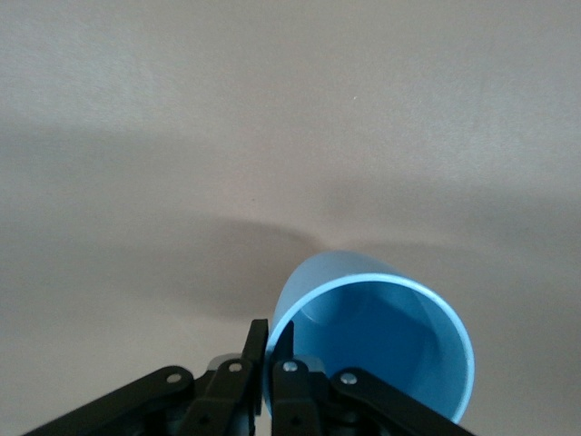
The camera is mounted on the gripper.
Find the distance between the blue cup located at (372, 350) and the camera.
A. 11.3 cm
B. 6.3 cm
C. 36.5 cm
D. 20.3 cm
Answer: D. 20.3 cm
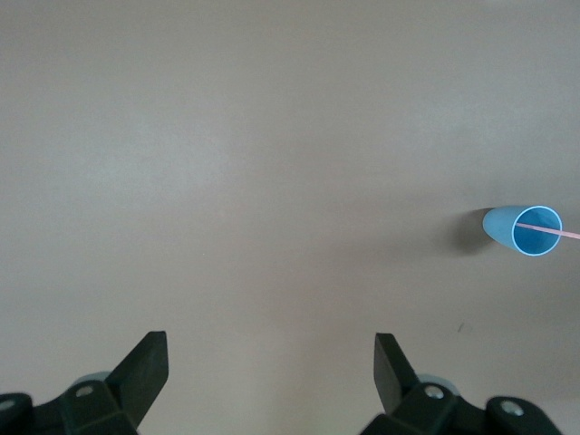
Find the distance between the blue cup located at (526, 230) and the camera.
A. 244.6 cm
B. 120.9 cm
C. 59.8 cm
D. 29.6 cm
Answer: C. 59.8 cm
